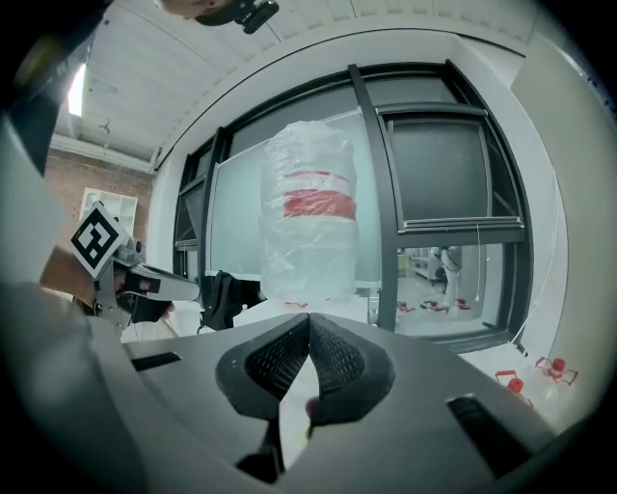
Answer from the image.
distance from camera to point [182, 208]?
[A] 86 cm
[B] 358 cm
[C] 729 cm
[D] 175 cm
[D]
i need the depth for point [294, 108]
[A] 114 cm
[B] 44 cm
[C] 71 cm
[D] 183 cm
[A]
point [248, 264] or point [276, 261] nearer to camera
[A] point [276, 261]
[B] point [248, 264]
[A]
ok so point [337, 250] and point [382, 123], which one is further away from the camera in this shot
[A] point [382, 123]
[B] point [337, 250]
[A]
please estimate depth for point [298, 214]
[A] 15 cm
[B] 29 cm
[B]
